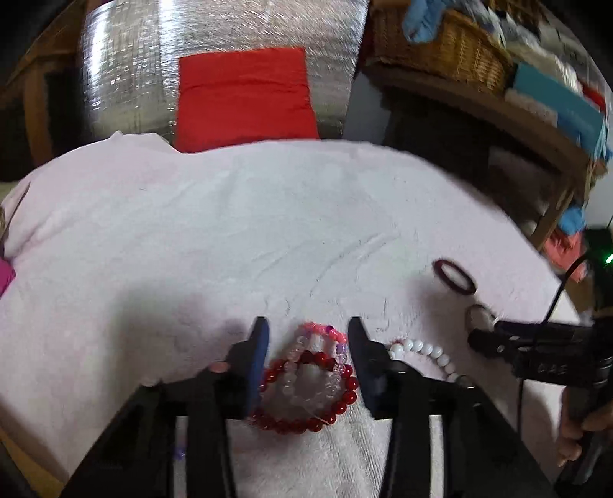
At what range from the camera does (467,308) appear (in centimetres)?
19.1

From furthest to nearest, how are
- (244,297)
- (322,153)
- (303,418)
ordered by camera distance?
(322,153) > (244,297) > (303,418)

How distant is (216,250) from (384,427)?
0.653ft

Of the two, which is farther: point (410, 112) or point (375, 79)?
point (410, 112)

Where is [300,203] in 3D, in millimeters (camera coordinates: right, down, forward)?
(-6, -73, 279)

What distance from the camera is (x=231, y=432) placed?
10.9 cm

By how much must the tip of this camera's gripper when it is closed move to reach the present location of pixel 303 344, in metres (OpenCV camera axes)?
(-0.001, 0.021, 0.022)

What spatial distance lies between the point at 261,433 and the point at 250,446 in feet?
0.037

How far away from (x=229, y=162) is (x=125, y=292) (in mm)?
278

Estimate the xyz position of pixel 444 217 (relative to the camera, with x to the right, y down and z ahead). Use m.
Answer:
(0.211, -0.070, 0.308)

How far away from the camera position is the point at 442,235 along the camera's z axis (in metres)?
0.272

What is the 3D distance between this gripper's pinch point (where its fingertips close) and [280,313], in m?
0.043

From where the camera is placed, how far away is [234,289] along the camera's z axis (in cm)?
18.0

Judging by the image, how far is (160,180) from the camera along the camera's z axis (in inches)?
12.43

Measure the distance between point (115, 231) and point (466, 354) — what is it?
0.400 meters

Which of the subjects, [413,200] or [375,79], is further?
[375,79]

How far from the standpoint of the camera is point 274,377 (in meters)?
0.135

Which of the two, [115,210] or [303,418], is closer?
[303,418]

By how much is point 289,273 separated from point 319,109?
0.784 metres

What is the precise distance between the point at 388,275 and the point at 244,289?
0.420 feet

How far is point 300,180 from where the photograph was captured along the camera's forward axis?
325mm

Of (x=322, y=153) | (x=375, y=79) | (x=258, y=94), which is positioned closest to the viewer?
(x=322, y=153)

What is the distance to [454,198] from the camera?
37.1 cm

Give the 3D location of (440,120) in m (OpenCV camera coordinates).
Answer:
(0.512, -0.542, 0.662)

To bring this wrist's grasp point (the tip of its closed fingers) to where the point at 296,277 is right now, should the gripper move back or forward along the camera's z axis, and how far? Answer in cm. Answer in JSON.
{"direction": "forward", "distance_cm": 6.4}

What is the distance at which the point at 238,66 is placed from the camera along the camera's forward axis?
483mm

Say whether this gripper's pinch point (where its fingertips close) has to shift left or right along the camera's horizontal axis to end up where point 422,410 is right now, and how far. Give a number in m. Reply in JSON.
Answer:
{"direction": "right", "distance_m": 0.035}
